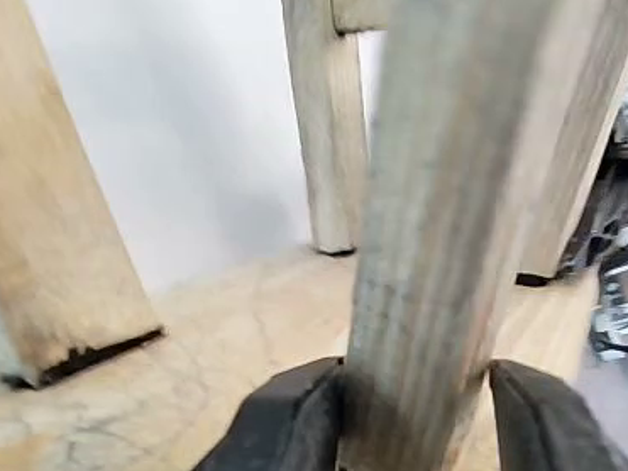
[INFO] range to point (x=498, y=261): 3.0 inches
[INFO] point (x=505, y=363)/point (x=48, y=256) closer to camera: point (x=505, y=363)
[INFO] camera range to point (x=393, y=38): 2.9 inches
